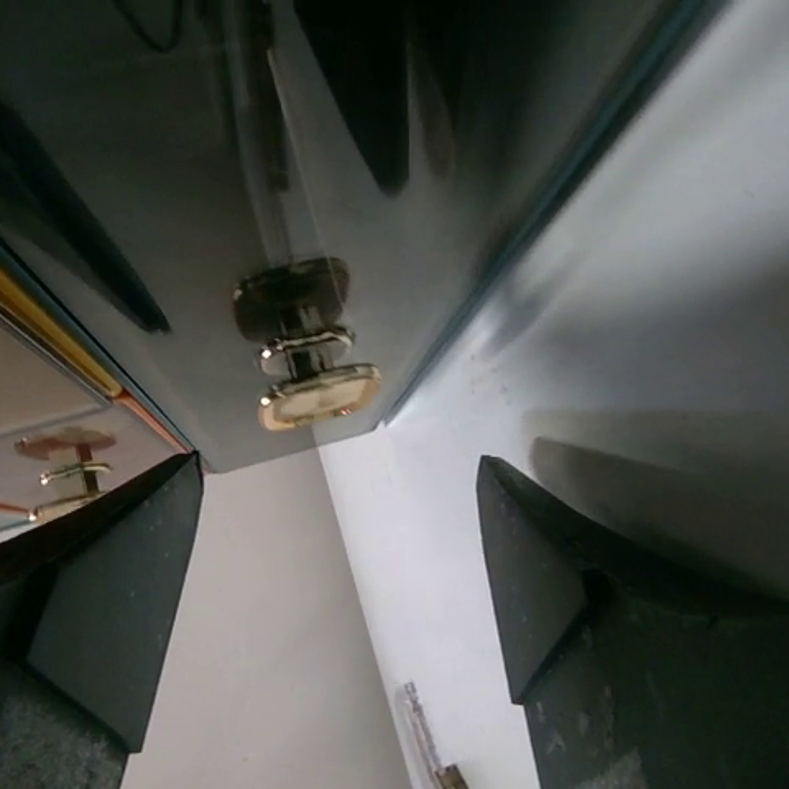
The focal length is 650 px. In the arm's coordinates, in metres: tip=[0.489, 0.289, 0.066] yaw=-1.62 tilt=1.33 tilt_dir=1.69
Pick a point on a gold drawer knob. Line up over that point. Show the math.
Gold drawer knob: at (314, 395)
Where the gripper would land: (522, 430)
Offset right in the picture ≈ -0.011 m
Offset up in the picture ≈ 0.018 m
Picture right, in the arm's axes = (cos(yaw), sin(yaw)) = (cos(-1.62), sin(-1.62)) = (-0.049, -0.999)
Picture up, in the arm's axes = (-sin(yaw), cos(yaw)) = (0.999, -0.049)
Move = offset right × picture right + offset up × picture up = -0.011 × (-0.049, -0.999) + 0.018 × (0.999, -0.049) = (0.019, 0.010) m
New position = tip + move = (0.489, 0.289) + (0.019, 0.010) = (0.508, 0.299) m
Distance to move = √(0.019² + 0.010²) = 0.021 m
Lined up before the move (within 0.02 m)? 0.021 ≥ 0.02, so no
